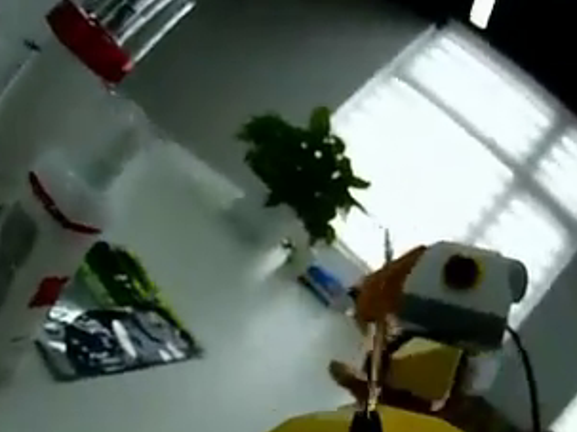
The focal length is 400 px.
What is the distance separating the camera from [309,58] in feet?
8.794

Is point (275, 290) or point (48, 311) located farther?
point (275, 290)

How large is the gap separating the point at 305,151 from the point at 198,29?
2.428m

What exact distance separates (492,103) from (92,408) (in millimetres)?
2832

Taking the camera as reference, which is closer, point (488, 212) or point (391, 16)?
point (488, 212)

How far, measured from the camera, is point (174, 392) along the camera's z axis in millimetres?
224

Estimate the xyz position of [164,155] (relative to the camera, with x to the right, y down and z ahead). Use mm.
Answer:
(-315, -151, 979)

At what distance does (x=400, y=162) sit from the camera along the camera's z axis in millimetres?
2491

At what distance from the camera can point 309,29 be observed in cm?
272.6

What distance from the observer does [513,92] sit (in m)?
2.404

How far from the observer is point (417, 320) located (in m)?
0.251

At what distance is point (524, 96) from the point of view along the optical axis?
2380 millimetres

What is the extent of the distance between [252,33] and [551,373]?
3.108 metres

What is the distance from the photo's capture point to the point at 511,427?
182.0 centimetres

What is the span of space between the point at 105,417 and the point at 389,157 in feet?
8.236

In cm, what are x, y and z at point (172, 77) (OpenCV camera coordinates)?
(-90.6, -103.5, 285.0)

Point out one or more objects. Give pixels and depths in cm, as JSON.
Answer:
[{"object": "potted plant", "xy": [301, 170], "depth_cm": 96.2}, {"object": "red collar", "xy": [101, 37], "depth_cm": 13.0}, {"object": "flat foil sachet", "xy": [119, 335], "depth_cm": 22.5}]

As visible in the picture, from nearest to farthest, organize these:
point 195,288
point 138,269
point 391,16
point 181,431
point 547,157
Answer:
point 181,431 < point 138,269 < point 195,288 < point 547,157 < point 391,16
